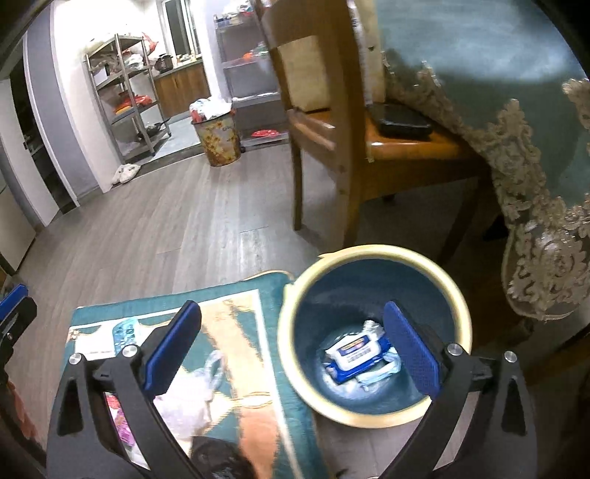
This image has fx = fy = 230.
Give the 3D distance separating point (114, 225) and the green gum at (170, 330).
not in view
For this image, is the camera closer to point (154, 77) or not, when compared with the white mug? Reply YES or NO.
no white mug in this image
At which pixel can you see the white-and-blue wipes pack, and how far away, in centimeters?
(356, 351), 42.7cm
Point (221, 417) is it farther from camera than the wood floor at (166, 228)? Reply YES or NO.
NO
